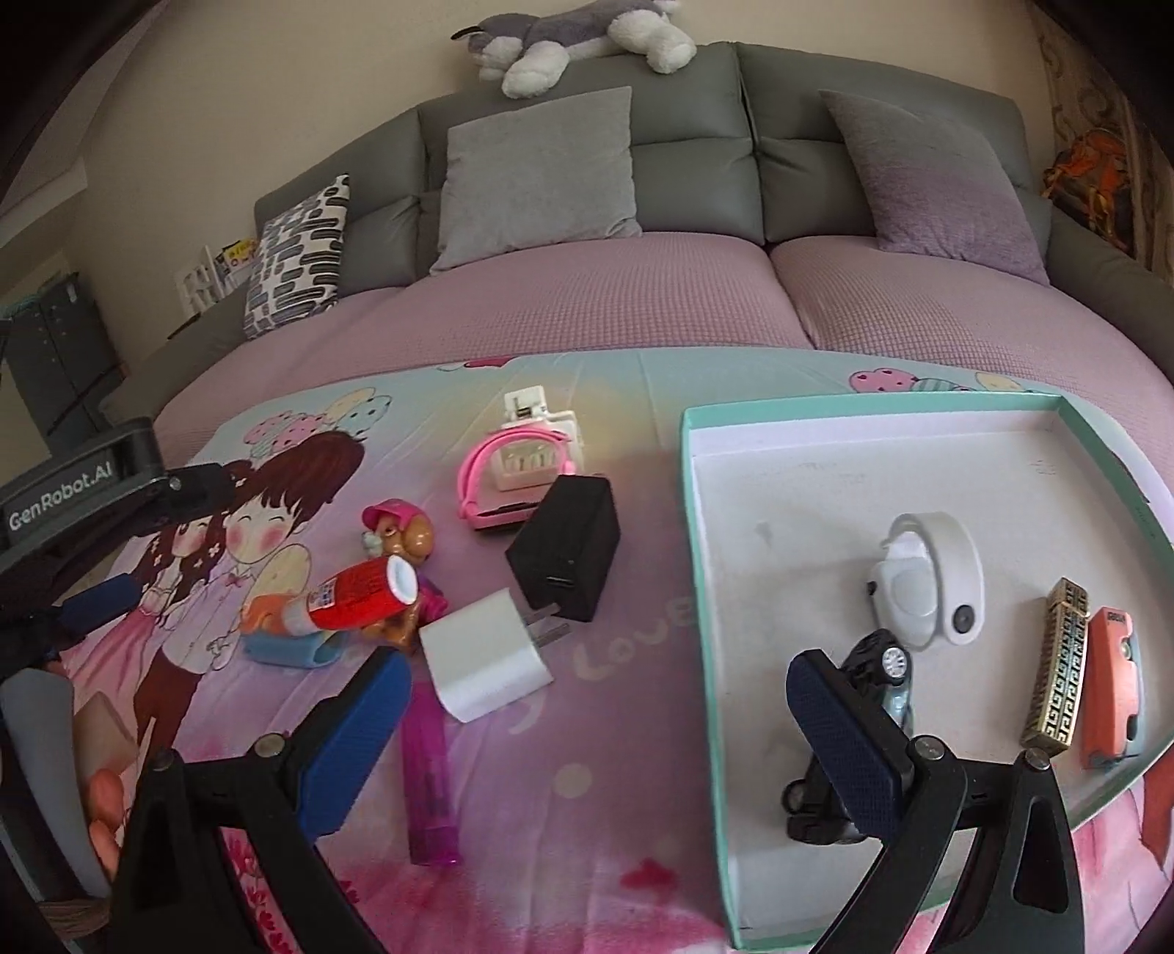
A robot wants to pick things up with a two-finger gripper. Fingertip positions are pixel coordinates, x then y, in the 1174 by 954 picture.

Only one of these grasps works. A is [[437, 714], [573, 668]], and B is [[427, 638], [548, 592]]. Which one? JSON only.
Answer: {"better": "A", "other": "blocked"}

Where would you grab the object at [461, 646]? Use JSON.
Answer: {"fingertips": [[427, 722], [577, 641]]}

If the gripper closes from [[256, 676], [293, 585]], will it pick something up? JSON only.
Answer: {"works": false, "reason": "off_balance"}

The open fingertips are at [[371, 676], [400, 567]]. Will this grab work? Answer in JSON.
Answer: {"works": true}

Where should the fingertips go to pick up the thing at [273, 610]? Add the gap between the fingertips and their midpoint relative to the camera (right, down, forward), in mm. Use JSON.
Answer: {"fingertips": [[354, 694], [407, 554]], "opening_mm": 77, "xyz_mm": [-98, 47, 188]}

